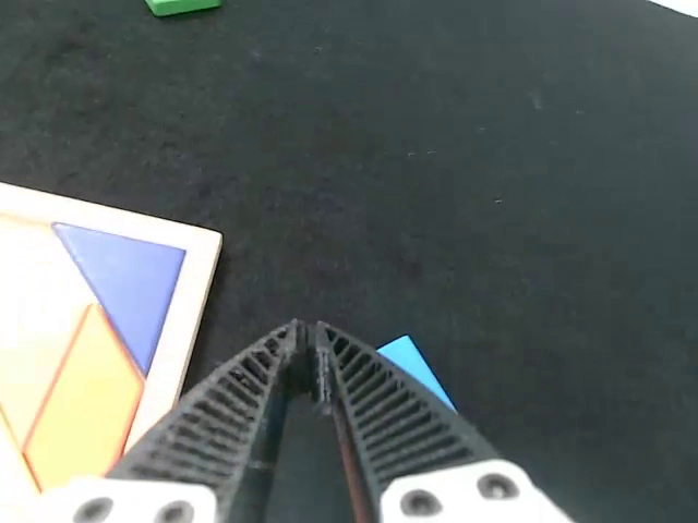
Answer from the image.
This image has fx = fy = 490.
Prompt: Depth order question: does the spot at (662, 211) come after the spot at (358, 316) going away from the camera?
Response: yep

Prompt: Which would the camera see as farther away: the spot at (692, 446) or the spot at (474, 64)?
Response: Comparing how far the spot at (692, 446) and the spot at (474, 64) are from the camera, the farther is the spot at (474, 64).

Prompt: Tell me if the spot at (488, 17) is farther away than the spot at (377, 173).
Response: yep

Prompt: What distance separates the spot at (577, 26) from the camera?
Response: Looking through the camera, the spot at (577, 26) is about 0.319 meters away.

